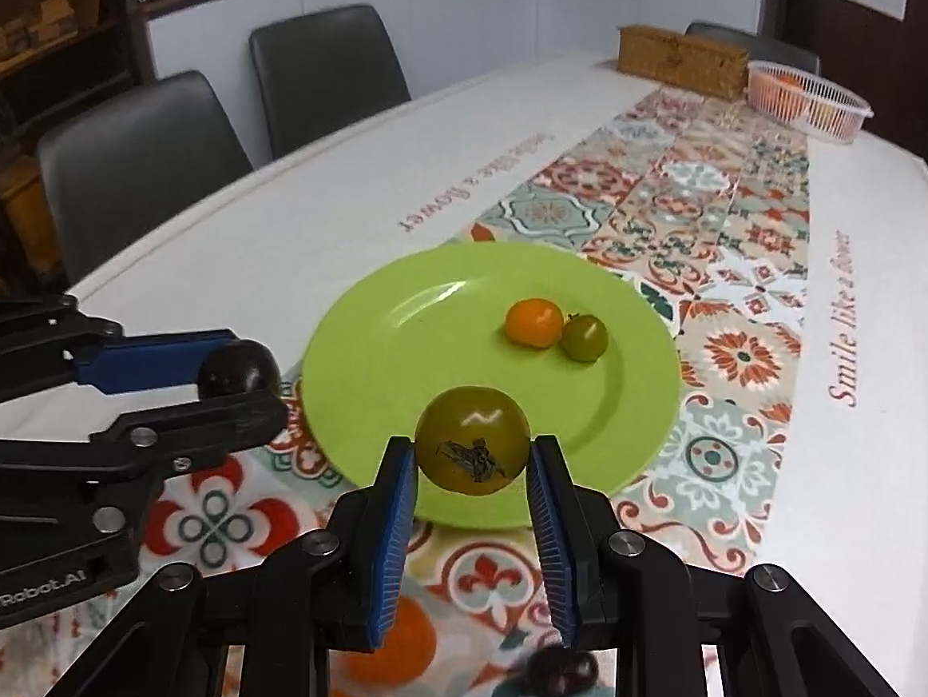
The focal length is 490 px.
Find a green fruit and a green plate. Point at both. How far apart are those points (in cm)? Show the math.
Green fruit: at (471, 436), depth ~ 11.1 cm
Green plate: at (414, 331), depth ~ 31.7 cm
Gap in the image plane ~ 4.2 cm
Depth gap = 31.7 - 11.1 = 20.6 cm
Total distance = sqrt(gap in the image plane**2 + depth gap**2) = sqrt(4.2**2 + 20.6**2) = 21.0 cm
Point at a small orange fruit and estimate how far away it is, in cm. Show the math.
Position in the image: (533, 324)
Opposite edges: (506, 315), (561, 329)
Size in pixels = sqrt((561 - 506)**2 + (329 - 315)**2) = 57 px
Actual size ~ 3.4 cm
Distance = focal length * actual size / size in pixels = 490 * 3.4 / 57 = 29.2 cm
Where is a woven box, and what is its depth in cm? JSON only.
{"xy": [697, 64], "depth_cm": 76.7}
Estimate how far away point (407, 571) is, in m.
0.20
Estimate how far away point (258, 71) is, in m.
0.88
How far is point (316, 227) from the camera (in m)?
0.43
